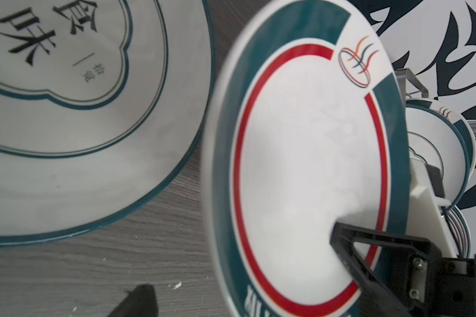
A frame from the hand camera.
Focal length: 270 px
Question: Starting from the middle of the photo, should the arm slide right or left to touch the flat plate @ (7, 64)?
A. right B. left
Answer: B

Question: Moving sideways, through which edge could the flat plate @ (7, 64) leave the frame only after the longer trip: right or left?
A. right B. left
Answer: A

